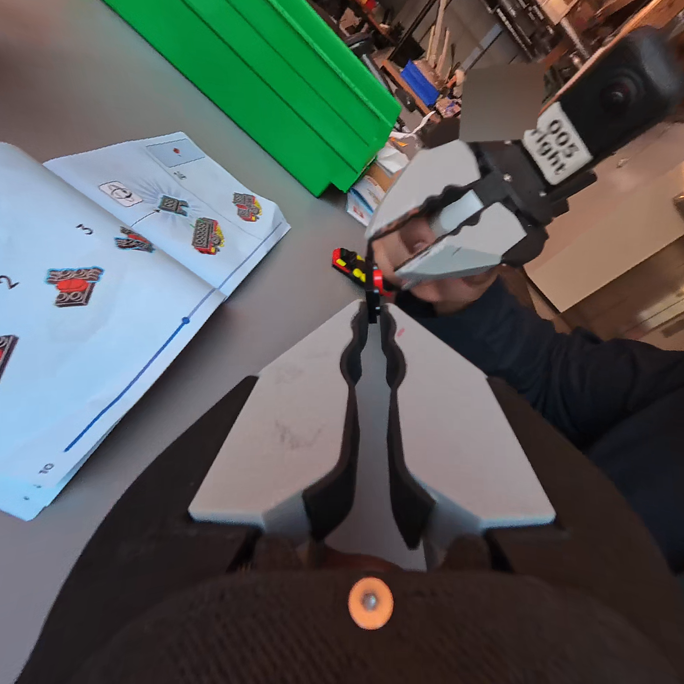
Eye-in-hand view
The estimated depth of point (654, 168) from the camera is 412.2 centimeters.
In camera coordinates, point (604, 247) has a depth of 439.6 centimeters.
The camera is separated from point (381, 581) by 5.2 centimeters.
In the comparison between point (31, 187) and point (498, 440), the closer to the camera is point (498, 440).
